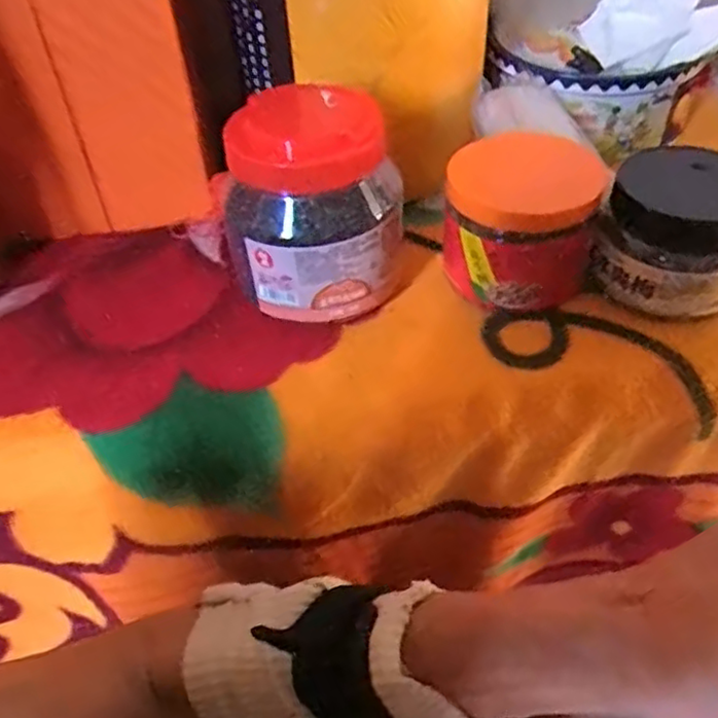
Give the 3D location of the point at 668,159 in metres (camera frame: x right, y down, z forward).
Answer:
(0.198, -0.128, 0.437)

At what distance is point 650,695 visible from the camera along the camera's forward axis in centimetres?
20.3

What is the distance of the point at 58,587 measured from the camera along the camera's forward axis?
1.701 feet

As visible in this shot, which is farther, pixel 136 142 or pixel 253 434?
pixel 136 142

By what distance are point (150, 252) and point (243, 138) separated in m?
0.153

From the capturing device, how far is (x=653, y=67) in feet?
1.845

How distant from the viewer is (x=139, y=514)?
1.417ft

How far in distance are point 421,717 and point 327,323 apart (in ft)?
0.855

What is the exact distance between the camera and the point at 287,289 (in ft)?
1.422

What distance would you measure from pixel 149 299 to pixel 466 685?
14.49 inches

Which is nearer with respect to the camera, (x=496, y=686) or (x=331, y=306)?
(x=496, y=686)

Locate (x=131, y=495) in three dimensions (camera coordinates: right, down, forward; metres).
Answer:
(-0.142, 0.085, 0.424)

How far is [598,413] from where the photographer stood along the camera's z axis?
42.7 cm

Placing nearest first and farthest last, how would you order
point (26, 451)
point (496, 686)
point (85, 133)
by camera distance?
1. point (496, 686)
2. point (26, 451)
3. point (85, 133)

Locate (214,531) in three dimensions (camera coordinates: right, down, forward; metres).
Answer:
(-0.096, 0.114, 0.452)

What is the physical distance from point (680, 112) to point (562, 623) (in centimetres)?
53.0

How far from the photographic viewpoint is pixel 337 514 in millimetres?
453

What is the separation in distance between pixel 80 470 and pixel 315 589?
0.656ft

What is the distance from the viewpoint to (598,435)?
0.433 m

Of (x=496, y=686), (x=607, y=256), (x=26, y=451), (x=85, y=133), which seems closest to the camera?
(x=496, y=686)

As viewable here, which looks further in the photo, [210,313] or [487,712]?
[210,313]

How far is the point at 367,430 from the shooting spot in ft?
1.393

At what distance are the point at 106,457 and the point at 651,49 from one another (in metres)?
0.525
